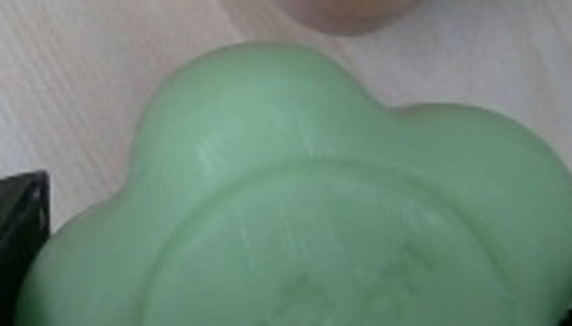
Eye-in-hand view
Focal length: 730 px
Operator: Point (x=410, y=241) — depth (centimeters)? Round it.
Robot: 7 cm
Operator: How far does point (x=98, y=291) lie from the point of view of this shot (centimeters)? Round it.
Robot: 7 cm
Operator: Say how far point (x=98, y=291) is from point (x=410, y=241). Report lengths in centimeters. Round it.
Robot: 3 cm
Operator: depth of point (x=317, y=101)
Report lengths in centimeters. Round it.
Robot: 7 cm
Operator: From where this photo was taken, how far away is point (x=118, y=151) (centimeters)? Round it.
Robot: 16 cm
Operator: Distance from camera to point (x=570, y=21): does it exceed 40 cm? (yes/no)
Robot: no
